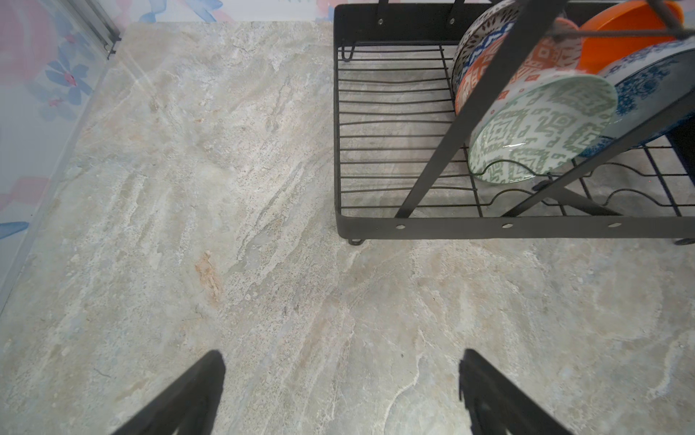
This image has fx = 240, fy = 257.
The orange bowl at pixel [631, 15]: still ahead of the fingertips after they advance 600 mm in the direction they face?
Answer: no
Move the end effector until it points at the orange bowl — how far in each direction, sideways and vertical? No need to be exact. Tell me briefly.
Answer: Approximately 308 mm to the right and 154 mm up.
